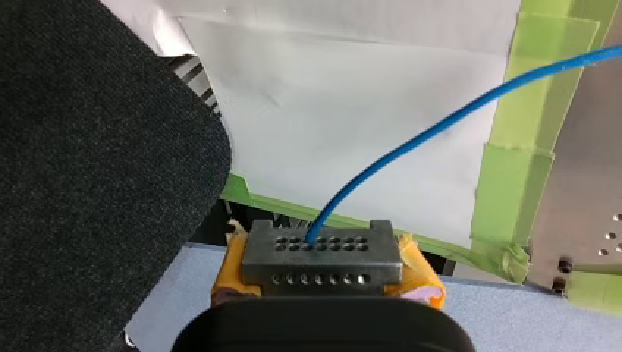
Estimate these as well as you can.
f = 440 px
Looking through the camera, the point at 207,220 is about 33.0 in away.
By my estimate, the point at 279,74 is 14.3 in from the camera.
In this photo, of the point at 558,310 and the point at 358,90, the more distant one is the point at 558,310.
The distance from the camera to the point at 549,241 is 13.5 in.
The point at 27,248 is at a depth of 12.7 in.
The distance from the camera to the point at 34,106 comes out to 13.2 in.
